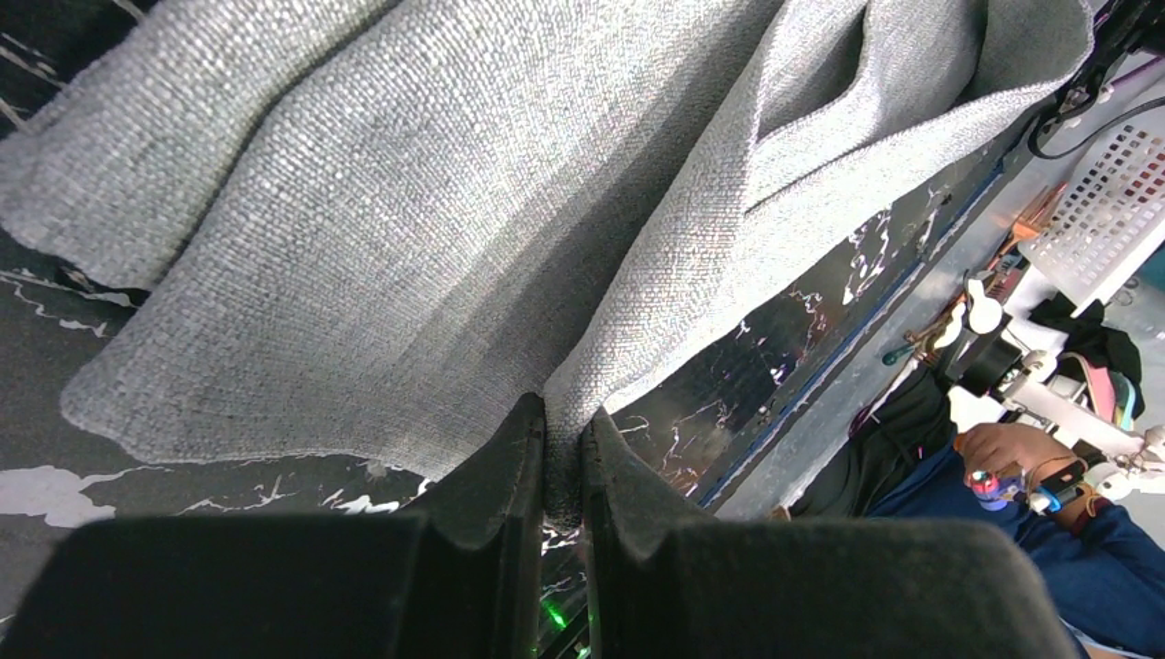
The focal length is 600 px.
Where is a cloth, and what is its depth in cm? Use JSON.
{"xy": [1102, 343], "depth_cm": 195.3}
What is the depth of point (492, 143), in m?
0.11
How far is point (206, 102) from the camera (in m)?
0.07
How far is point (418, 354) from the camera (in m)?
0.13
